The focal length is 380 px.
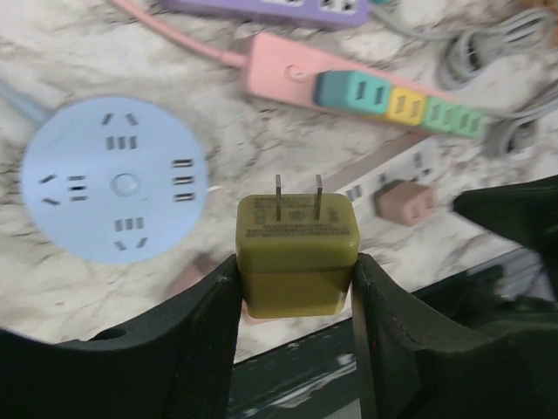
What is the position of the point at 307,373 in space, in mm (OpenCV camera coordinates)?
(32, 183, 417)

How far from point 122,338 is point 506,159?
56.2 cm

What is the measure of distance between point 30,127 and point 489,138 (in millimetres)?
480

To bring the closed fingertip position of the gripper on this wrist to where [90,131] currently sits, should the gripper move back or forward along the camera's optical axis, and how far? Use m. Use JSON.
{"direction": "forward", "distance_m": 0.086}

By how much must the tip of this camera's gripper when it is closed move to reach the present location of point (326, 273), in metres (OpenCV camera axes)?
(0.009, 0.002, -0.020)

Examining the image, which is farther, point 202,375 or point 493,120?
point 493,120

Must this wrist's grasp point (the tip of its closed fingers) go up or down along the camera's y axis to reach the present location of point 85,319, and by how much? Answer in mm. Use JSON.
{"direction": "down", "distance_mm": 61}

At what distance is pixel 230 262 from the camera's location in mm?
132

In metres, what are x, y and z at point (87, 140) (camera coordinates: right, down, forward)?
(-0.113, -0.041, 0.236)

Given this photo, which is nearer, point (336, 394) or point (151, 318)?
point (151, 318)

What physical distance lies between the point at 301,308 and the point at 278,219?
3.8cm

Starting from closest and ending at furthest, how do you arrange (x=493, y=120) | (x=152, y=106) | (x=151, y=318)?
(x=151, y=318) < (x=152, y=106) < (x=493, y=120)

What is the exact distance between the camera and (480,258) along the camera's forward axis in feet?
1.764

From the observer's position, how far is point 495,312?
463 mm

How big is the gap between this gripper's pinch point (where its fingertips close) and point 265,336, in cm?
25.3

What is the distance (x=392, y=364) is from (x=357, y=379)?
434 mm

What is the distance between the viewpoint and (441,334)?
6.8 cm

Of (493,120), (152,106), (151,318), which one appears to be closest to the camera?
(151,318)

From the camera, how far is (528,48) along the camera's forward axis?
0.433 m

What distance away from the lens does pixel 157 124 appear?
0.252 meters

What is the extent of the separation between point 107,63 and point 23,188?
93 mm

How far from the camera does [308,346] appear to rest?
40.8cm

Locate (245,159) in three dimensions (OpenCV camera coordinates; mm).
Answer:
(-27, -41, 318)

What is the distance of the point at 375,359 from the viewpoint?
92 mm

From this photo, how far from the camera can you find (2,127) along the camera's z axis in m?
0.240

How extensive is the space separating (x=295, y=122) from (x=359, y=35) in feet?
0.334

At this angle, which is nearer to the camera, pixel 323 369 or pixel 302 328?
pixel 302 328
